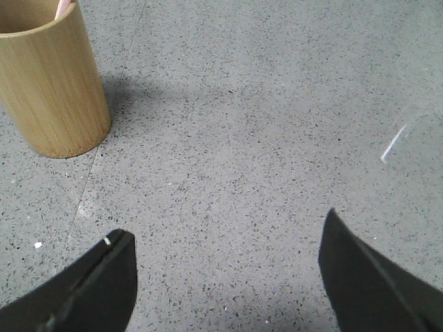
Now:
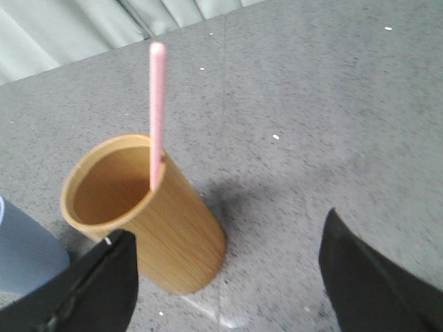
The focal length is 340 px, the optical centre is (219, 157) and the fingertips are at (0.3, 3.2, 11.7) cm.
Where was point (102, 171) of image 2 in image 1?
out of view
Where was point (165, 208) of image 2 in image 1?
[62, 43]
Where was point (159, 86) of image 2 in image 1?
out of view
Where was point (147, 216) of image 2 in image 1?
[42, 39]
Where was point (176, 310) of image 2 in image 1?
[44, 169]
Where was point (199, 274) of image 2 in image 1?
[78, 139]
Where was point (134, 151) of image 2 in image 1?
out of view
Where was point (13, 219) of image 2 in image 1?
out of view
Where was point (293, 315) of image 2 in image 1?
[156, 186]
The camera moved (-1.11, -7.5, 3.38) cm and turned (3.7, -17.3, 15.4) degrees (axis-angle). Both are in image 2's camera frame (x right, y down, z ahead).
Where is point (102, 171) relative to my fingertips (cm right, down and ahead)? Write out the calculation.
Match in image 1: out of view, so can't triangulate
Depth by eye ≈ 27.1 cm
Right of the camera = (x − centre x) × depth ÷ focal length = (102 − 219) × 27.1 ÷ 340 = -9.3 cm
Down from the camera = (y − centre y) × depth ÷ focal length = (171 − 157) × 27.1 ÷ 340 = 1.1 cm
From the fingertips = (right, down, depth) − fingertips = (-9.3, 1.1, 27.1) − (0.3, 3.2, 11.7) = (-9.6, -2.1, 15.4) cm
Is that point where the fingertips would close? no
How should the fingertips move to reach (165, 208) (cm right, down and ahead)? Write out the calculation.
Match in image 1: (62, 43)
Lens distortion: small
Corrected for the turn = (62, 43) rotated by (-3.7, 17.3, -15.4) degrees = (156, 104)
Shift in y = 104 − 208 = -104 px
Pixels from centre = 104 − 157 = -53 px
Depth = (focal length × move down − pixels from centre × move ahead) ÷ shift = (340 × (-7.5) − (-53) × 3.38) ÷ (-104) = (-2550 − (-179.14)) ÷ (-104) = -2370.86 ÷ (-104) = 22.8 cm
Right of the camera = (x − centre x) × depth ÷ focal length = (165 − 219) × 22.8 ÷ 340 = -3.6 cm
Down from the camera = (y − centre y) × depth ÷ focal length = (208 − 157) × 22.8 ÷ 340 = 3.4 cm
From the fingertips = (right, down, depth) − fingertips = (-3.6, 3.4, 22.8) − (0.3, 3.2, 11.7) = (-3.9, 0.2, 11.1) cm
Is that point where the fingertips would close? no
